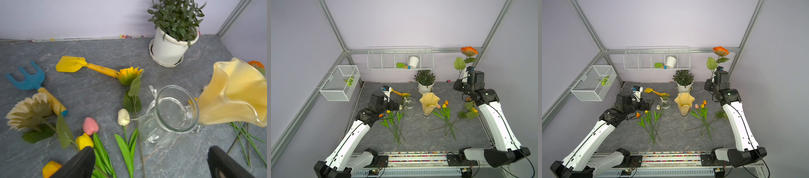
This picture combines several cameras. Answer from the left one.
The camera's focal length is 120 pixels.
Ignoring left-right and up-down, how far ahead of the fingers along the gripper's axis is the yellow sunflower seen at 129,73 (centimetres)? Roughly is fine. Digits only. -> 30
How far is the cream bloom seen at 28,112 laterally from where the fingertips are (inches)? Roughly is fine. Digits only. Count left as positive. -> +10
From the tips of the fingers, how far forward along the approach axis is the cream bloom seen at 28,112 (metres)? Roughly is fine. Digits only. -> 0.15
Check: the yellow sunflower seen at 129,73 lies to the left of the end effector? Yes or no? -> Yes.
